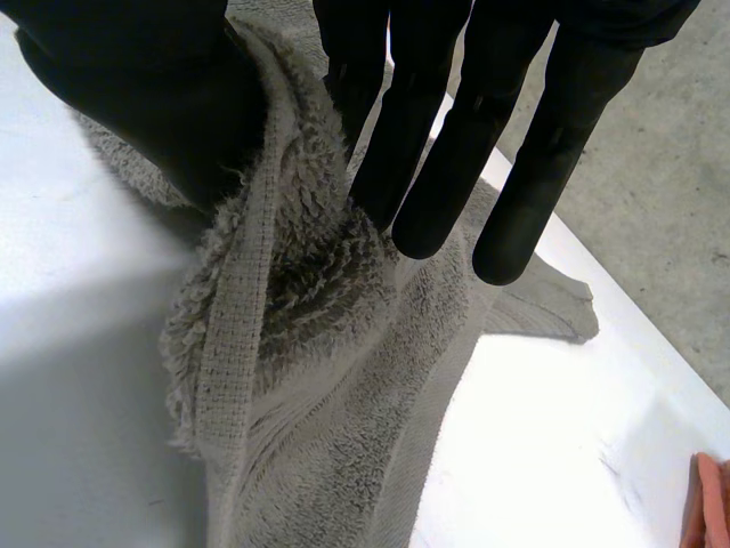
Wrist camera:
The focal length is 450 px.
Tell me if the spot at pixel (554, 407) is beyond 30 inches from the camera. No.
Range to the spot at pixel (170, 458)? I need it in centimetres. About 12.5 centimetres.
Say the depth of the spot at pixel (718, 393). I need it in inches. About 22.0 inches.
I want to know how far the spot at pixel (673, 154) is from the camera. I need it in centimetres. About 53.5 centimetres.
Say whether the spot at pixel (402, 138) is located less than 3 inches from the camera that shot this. No.
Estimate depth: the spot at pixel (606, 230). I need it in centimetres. About 59.2 centimetres.
